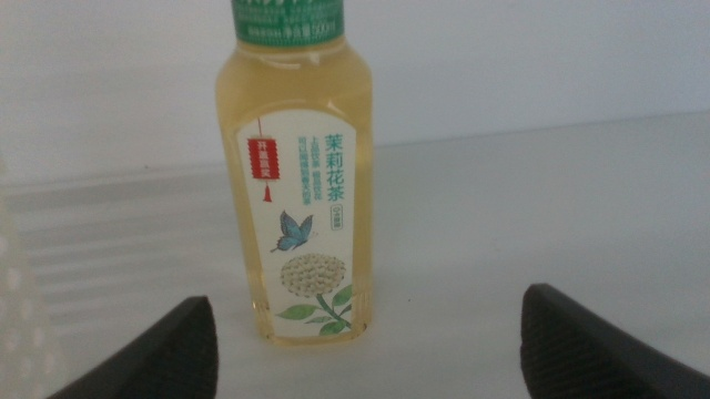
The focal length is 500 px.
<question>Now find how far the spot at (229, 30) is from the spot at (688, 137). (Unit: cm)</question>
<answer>39.6 cm.</answer>
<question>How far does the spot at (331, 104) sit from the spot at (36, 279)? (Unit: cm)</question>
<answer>23.5 cm.</answer>
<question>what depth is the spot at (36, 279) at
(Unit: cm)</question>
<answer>29.9 cm.</answer>
